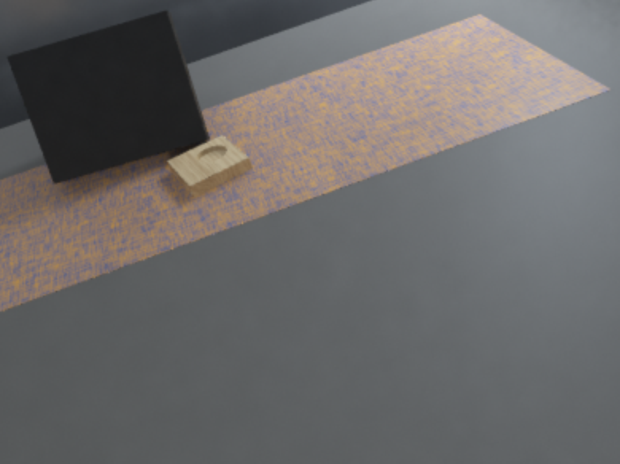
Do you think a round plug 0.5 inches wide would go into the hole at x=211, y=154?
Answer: yes
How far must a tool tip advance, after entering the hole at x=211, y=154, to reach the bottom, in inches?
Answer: 0.2 inches
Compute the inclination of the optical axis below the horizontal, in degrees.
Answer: 35 degrees
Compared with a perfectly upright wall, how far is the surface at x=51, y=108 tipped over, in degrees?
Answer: 26 degrees
